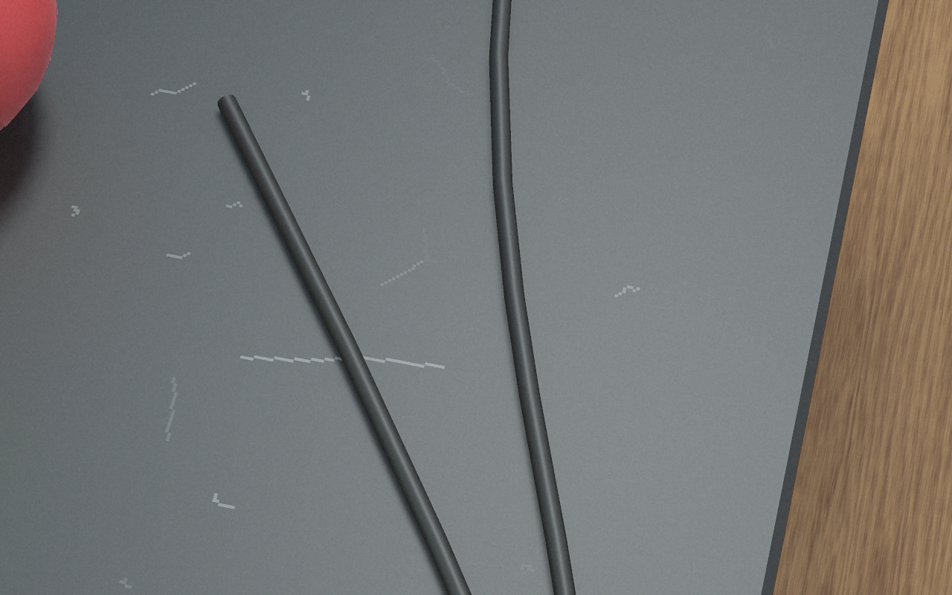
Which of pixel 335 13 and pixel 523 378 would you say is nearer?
pixel 523 378

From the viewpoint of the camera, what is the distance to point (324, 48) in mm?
662

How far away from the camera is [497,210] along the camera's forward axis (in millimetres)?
635

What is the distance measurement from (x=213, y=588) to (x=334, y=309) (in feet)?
0.213

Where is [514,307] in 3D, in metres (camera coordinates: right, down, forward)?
(0.008, 0.002, 0.621)

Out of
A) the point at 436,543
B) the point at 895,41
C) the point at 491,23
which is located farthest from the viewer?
the point at 895,41

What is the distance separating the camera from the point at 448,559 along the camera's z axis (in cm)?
58.9

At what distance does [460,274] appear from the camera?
24.80 inches

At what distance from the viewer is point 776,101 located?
2.148 ft

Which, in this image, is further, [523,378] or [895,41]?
[895,41]

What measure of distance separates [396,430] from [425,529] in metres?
0.023

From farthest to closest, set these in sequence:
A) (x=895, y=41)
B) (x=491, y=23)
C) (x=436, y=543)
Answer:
(x=895, y=41), (x=491, y=23), (x=436, y=543)

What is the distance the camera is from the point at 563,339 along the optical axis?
0.621 meters

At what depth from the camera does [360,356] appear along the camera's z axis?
615 millimetres

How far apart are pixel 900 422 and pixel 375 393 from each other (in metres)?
0.851

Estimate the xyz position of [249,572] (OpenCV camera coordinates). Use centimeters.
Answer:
(-4.3, 5.2, 59.2)

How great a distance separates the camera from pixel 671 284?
62.9 cm

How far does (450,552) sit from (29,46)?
0.133 metres

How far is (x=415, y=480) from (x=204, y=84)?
0.109 m

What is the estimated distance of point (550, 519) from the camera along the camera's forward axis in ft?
1.949

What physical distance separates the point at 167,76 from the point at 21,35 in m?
0.049

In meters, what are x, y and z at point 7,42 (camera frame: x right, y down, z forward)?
(-0.093, -0.050, 0.613)

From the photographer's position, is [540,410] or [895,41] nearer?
[540,410]
